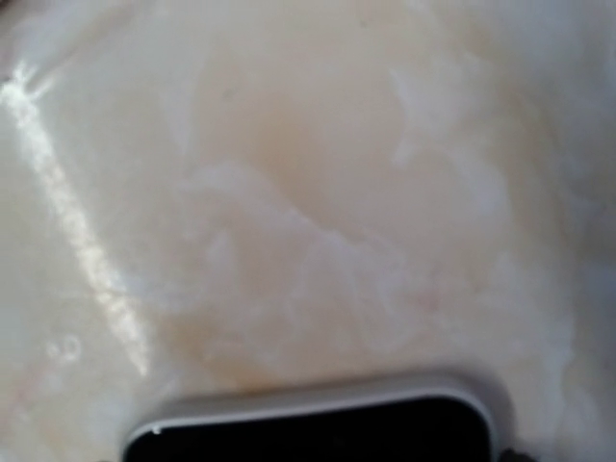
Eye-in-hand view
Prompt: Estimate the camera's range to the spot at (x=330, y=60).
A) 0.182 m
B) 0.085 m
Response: B)

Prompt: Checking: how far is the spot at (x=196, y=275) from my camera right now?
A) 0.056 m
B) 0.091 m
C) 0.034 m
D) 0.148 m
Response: B)

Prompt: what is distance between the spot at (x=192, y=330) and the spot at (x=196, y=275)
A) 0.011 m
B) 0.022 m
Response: A)

